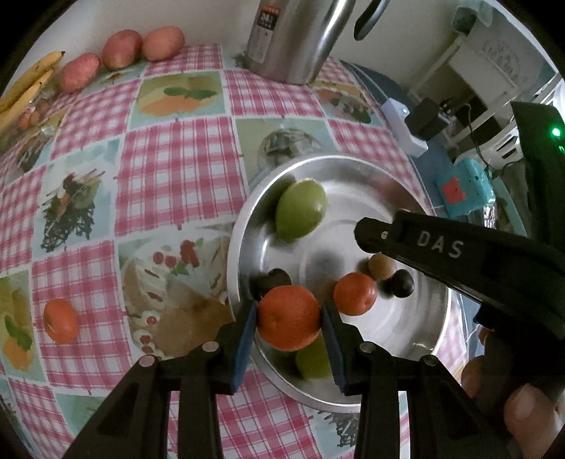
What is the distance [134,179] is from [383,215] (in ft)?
0.855

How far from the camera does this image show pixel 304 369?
13.7 centimetres

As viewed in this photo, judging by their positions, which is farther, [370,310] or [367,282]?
[370,310]

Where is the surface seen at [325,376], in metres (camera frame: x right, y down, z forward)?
(0.027, 0.090, 0.133)

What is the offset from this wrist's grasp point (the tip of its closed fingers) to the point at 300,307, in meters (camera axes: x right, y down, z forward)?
(0.008, -0.003, -0.018)

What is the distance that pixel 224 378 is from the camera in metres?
0.061

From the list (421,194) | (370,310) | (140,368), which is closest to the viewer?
(140,368)

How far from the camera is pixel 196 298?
0.498 feet

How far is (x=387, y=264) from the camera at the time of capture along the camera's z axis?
0.186 metres

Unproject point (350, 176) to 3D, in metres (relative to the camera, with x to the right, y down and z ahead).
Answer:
(0.066, -0.074, 0.206)

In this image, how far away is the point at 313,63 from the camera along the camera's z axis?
0.230 meters

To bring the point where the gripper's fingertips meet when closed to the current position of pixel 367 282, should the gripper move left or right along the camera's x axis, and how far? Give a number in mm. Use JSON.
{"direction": "right", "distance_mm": 64}

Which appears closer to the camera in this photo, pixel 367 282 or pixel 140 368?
pixel 140 368

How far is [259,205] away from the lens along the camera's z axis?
0.512ft

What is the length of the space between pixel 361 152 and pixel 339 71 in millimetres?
243

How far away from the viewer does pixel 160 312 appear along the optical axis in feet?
0.460

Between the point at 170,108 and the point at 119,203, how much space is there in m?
0.128

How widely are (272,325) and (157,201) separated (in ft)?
0.466

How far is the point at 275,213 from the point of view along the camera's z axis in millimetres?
171

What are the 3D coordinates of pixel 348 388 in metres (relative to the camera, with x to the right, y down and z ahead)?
(0.021, 0.048, 0.060)

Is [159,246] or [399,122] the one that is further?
[399,122]

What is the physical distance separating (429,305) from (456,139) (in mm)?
475

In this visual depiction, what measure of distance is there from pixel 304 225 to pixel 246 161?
90mm

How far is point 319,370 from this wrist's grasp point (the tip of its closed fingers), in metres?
0.054

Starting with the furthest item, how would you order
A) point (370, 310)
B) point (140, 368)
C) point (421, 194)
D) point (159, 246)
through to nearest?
1. point (421, 194)
2. point (370, 310)
3. point (159, 246)
4. point (140, 368)

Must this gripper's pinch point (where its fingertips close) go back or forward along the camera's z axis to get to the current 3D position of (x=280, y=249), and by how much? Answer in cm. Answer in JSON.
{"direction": "forward", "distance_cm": 5.1}

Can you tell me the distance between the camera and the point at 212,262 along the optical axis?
0.534ft
